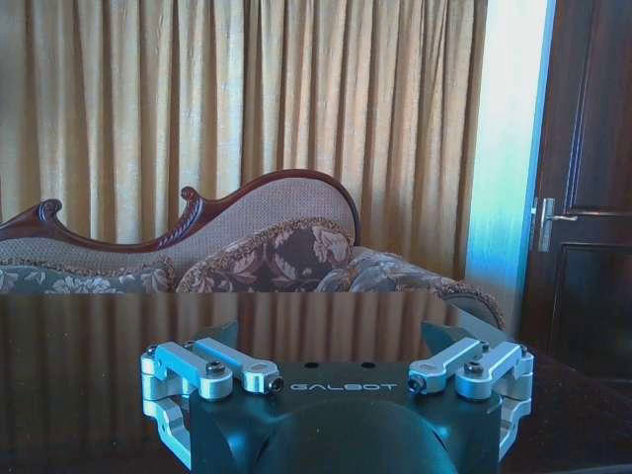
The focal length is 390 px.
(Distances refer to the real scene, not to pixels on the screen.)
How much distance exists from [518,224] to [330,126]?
121.6 cm

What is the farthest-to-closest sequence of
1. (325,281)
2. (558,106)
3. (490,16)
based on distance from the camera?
(490,16) → (558,106) → (325,281)

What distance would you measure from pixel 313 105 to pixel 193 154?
2.567 feet

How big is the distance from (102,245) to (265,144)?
1077 millimetres

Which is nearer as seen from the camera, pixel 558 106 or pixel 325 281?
pixel 325 281

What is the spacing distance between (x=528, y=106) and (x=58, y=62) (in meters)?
2.353

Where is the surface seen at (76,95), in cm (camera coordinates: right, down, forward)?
(-125.7, -76.9, 203.7)

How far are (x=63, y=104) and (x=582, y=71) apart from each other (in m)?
2.488

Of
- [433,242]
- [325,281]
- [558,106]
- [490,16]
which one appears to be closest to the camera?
[325,281]

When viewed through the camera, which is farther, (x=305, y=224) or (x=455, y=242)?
(x=455, y=242)

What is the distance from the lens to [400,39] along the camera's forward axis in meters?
2.426

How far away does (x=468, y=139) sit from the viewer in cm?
256.3

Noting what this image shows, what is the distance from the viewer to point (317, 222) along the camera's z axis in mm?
1611

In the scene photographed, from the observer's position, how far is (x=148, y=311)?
0.517 m

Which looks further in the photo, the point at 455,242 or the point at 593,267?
the point at 455,242

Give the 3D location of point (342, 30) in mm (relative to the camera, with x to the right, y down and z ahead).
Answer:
(179, -1275, 2336)

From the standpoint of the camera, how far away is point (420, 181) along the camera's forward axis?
2.568 m

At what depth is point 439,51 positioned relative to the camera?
2.492m

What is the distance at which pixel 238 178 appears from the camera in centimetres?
221.3

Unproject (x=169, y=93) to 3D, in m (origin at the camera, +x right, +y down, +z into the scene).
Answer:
(-0.796, -0.813, 2.134)

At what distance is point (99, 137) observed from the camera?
2.088 m

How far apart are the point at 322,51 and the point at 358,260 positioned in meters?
1.424

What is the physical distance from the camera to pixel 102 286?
1.443m
